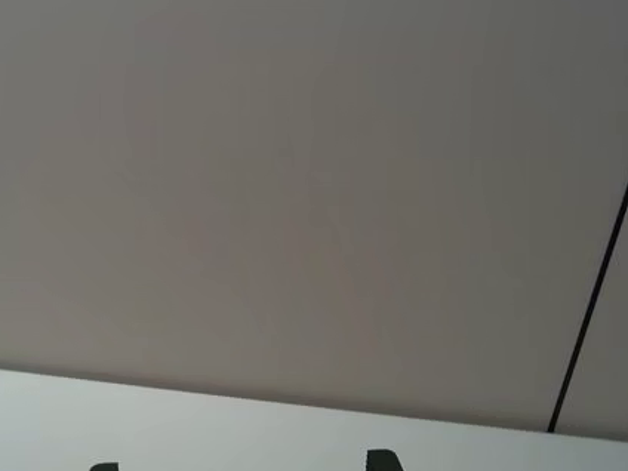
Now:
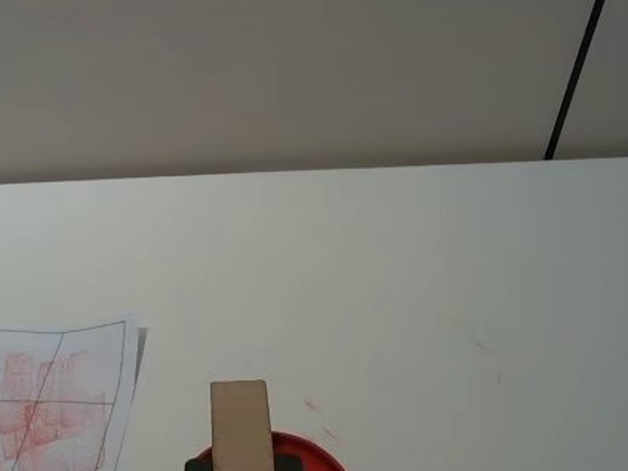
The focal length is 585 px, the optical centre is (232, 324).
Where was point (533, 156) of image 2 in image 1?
[538, 427]
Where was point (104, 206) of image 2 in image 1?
[209, 417]
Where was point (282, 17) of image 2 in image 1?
[359, 308]
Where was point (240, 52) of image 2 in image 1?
[326, 325]
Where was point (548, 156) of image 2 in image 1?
[551, 428]
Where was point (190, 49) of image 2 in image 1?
[291, 318]
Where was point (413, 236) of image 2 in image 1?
out of view
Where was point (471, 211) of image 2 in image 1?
[486, 465]
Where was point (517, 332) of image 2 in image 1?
out of view
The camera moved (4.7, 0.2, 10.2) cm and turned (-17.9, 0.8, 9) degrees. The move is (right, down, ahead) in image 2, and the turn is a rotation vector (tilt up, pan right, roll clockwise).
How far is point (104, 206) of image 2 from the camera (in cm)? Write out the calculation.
Same point in image 1: (209, 417)
Lens distortion: small
With the camera's turn undone = (209, 417) rotated by (17.9, -0.8, -9) degrees = (201, 237)
Shift in x = 201 - 104 = 97 px
Pixels from centre = 201 - 232 = -31 px
Depth = (focal length * move right - pixels from centre * move ahead) / shift = (585 * 4.7 - (-31) * 10.2) / 97 = (2749.5 - (-316.2)) / 97 = 3065.7 / 97 = 31.6 cm
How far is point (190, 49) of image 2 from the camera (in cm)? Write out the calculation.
Same point in image 1: (291, 318)
Lens distortion: small
With the camera's turn undone = (291, 318) rotated by (17.9, -0.8, -9) degrees = (269, 120)
Shift in x = 269 - 190 = 79 px
Pixels from centre = 269 - 232 = 37 px
Depth = (focal length * move right - pixels from centre * move ahead) / shift = (585 * 4.7 - 37 * 10.2) / 79 = (2749.5 - 377.4) / 79 = 2372.1 / 79 = 30.0 cm
